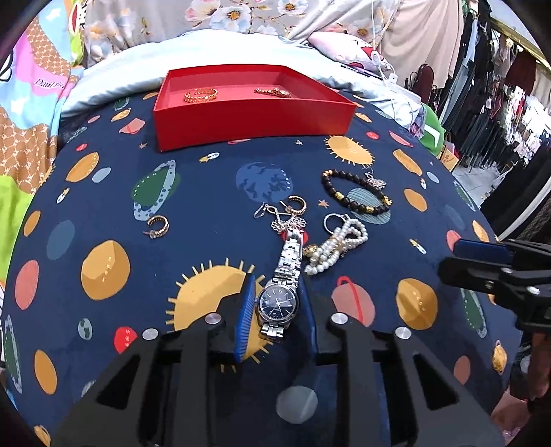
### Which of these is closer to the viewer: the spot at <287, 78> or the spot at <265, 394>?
Measured from the camera, the closer of the spot at <287, 78> and the spot at <265, 394> is the spot at <265, 394>.

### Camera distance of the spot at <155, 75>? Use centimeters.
The spot at <155, 75> has a depth from the camera of 29.7 cm.

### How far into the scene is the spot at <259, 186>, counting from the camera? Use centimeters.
The scene depth at the spot at <259, 186> is 18.3 cm.

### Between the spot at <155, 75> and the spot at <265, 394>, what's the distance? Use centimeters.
The spot at <265, 394> lies at a distance from the spot at <155, 75> of about 50.3 cm.

